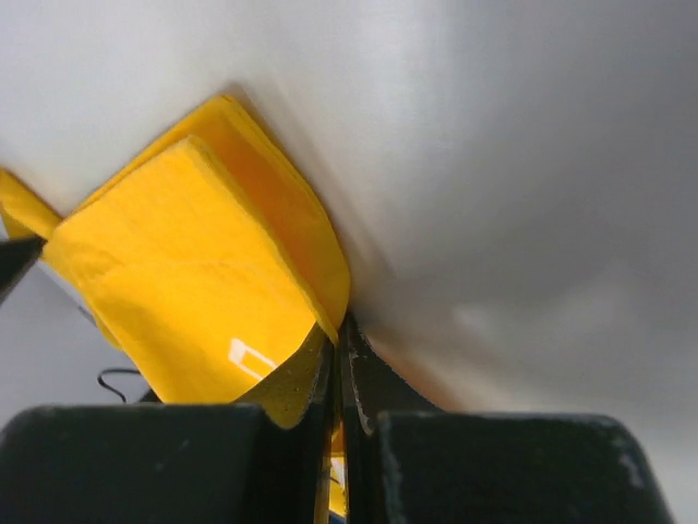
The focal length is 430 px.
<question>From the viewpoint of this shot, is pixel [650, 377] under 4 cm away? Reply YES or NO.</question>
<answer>NO</answer>
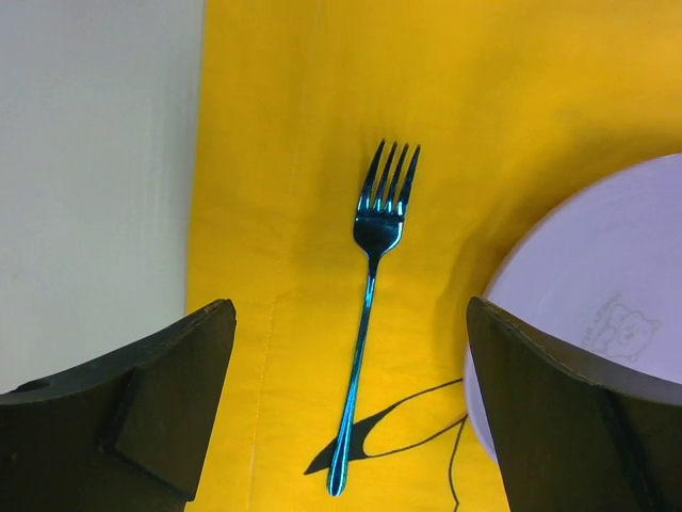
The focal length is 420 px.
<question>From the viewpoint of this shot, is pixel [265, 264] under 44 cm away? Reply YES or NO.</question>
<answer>YES</answer>
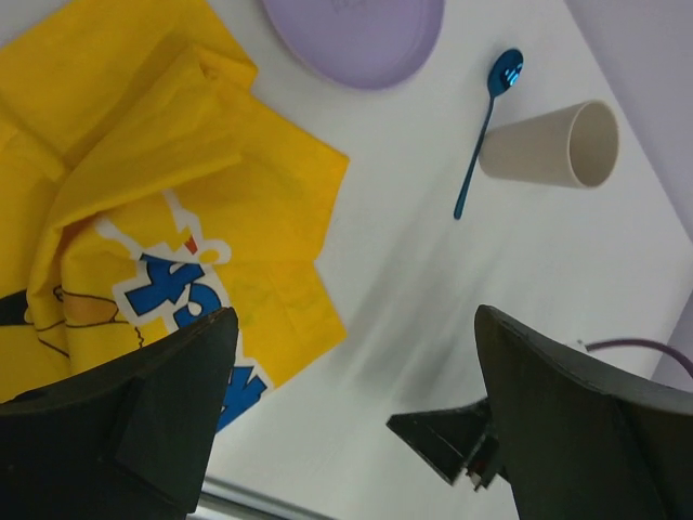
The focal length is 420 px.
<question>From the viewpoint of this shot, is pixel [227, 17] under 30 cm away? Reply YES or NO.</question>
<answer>NO</answer>
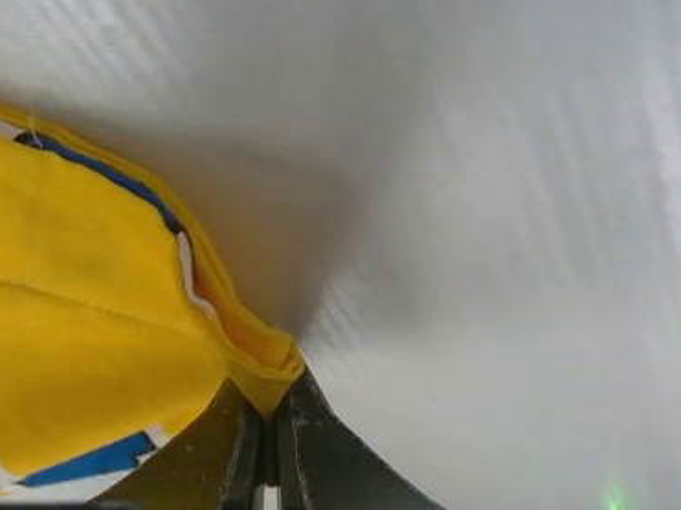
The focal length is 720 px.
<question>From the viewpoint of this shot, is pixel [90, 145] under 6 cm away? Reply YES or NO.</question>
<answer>NO</answer>
